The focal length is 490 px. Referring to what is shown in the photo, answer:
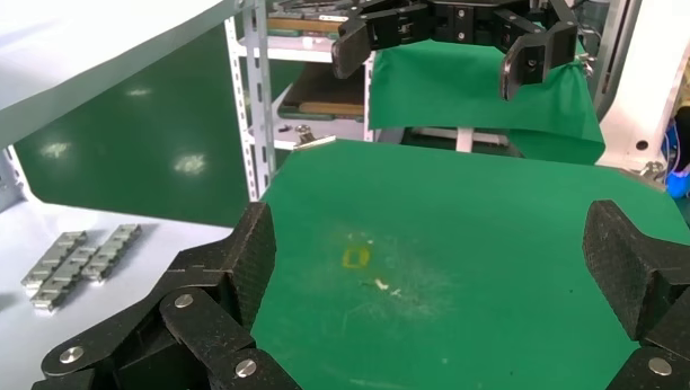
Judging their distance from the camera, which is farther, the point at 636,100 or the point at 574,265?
the point at 636,100

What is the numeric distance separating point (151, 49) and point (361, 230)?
13.12 inches

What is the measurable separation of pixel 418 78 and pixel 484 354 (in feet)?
3.25

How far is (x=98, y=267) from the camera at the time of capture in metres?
0.76

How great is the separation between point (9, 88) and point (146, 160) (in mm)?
2210

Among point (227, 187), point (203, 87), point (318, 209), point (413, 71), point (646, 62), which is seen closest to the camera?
point (318, 209)

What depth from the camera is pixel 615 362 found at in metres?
0.48

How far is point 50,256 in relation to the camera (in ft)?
2.55

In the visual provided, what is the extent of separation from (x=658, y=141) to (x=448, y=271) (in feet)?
5.61

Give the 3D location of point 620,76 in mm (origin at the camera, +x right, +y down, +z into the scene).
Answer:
(1053, -456, 1764)

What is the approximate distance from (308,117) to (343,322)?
1625 mm

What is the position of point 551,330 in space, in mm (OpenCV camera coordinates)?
(223, 146, 510)

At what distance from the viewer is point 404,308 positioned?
0.54m

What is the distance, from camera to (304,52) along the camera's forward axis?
63.49 inches

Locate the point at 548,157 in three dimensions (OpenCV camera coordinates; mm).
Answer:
(596, -111, 1382)

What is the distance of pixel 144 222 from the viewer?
2.830 feet

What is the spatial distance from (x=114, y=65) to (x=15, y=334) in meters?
0.48

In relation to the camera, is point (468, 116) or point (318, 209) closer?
point (318, 209)

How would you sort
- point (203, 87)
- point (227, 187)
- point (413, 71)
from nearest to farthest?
point (413, 71) → point (227, 187) → point (203, 87)

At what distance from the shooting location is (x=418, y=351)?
1.616 ft

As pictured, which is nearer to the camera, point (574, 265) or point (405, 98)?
point (574, 265)

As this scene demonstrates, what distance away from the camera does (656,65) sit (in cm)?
169.6

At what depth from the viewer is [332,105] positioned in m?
2.04
